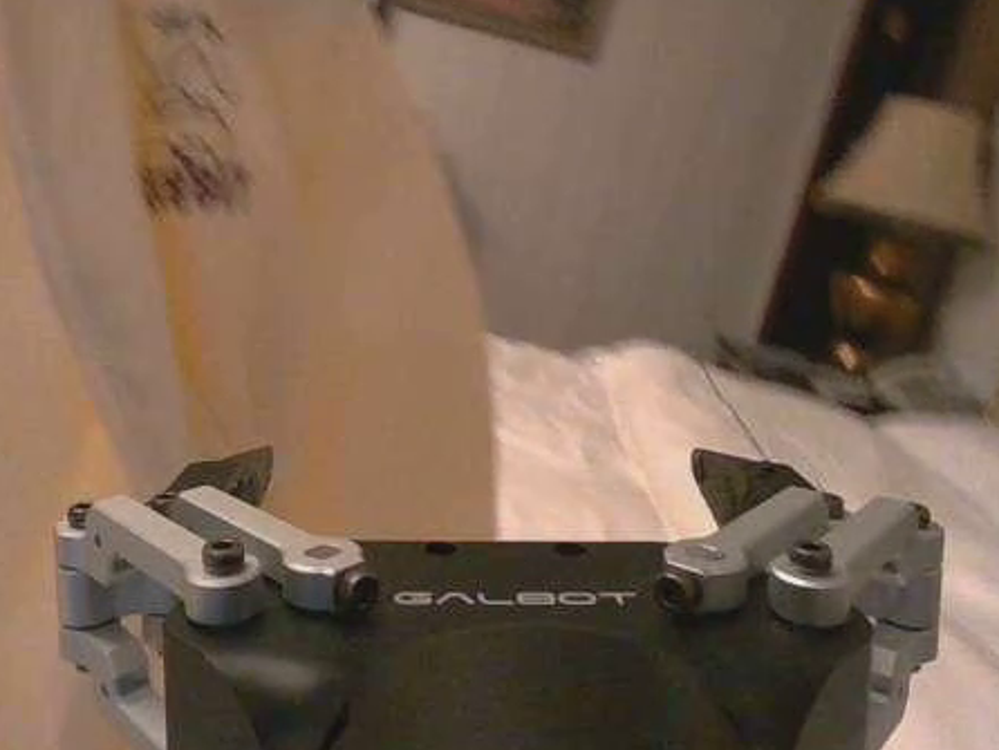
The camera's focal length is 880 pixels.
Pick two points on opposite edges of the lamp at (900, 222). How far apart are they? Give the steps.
Physical size ≈ 68.7 cm
Endpoints: (894, 95), (907, 347)
Size in the image = √((907 - 894)² + (347 - 95)²) = 252 px
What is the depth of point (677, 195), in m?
3.642
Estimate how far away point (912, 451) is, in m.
1.518
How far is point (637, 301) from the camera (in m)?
3.707
